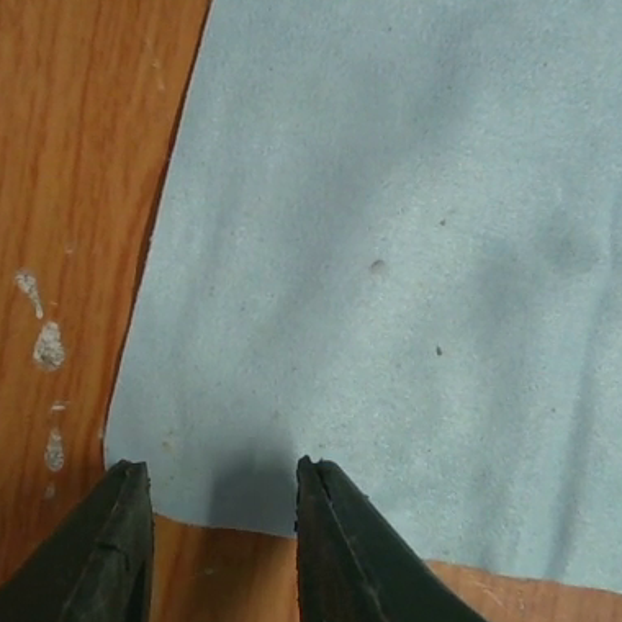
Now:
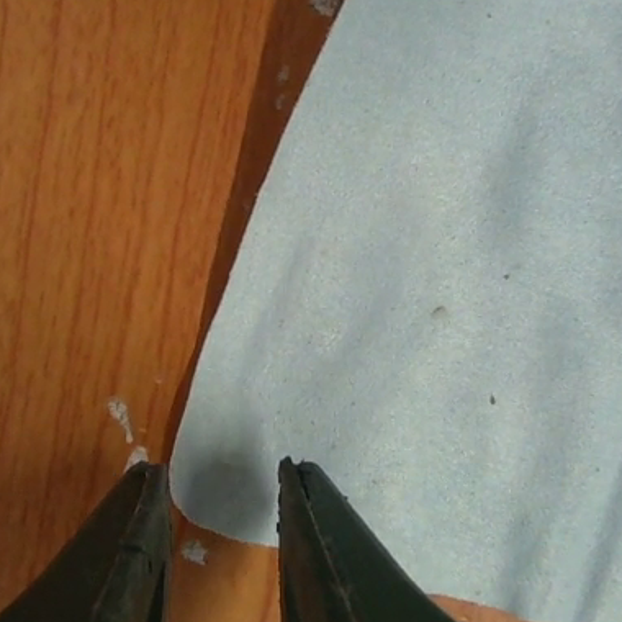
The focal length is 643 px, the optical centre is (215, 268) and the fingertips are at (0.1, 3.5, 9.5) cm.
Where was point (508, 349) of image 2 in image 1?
[449, 297]
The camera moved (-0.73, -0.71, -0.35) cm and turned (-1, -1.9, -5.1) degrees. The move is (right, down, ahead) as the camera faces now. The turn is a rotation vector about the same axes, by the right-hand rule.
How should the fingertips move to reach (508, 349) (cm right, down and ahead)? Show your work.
In image 1: (449, 297)
Lens distortion: small
Corrected for the turn = (449, 297) rotated by (1, 1.9, 5.1) degrees = (470, 308)
Disparity in y = 308 − 349 = -41 px
Pixels from centre = 308 − 268 = 40 px
Depth = (focal length × move down − pixels from centre × move ahead) ÷ disparity = (643 × (-0.71) − 40 × (-0.35)) ÷ (-41) = (-456.53 − (-14)) ÷ (-41) = -442.53 ÷ (-41) = 10.8 cm
Right of the camera = (x − centre x) × depth ÷ focal length = (508 − 215) × 10.8 ÷ 643 = 4.9 cm
Down from the camera = (y − centre y) × depth ÷ focal length = (349 − 268) × 10.8 ÷ 643 = 1.4 cm
From the fingertips = (right, down, depth) − fingertips = (4.9, 1.4, 10.8) − (0.1, 3.5, 9.5) = (4.8, -2.1, 1.3) cm
Is that point where the fingertips would close? no
